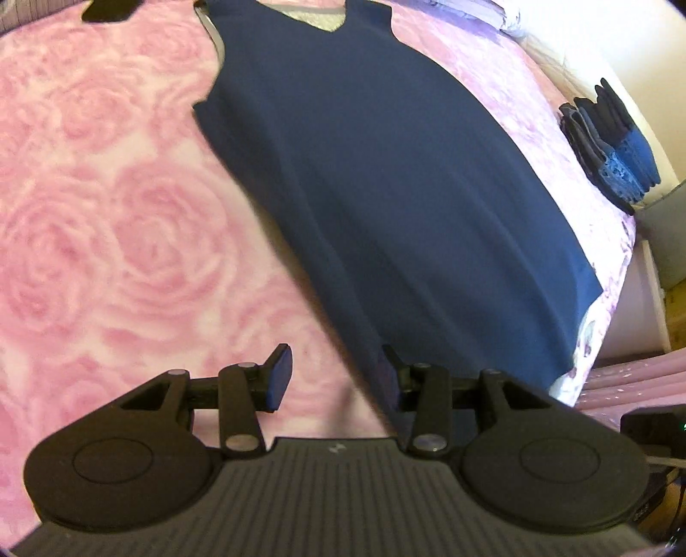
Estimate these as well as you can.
How do point (481, 274) and point (189, 202) compare, which is closer to the camera?
Point (189, 202) is nearer.

I want to know how far point (437, 243) is from the camera. Round it.
Its depth is about 27 centimetres.

Depth reading at point (167, 231)? Round it.
21 centimetres or so.

I'm trying to figure out how much farther back point (450, 336) is than point (129, 373). Any idea? Round it.
Around 8 centimetres, I think.

What depth does the camera see point (502, 77) at? Round it.
Close to 60 centimetres.

Between point (481, 274) and point (437, 243), how far is it? Round it.
Estimated: 5 centimetres.

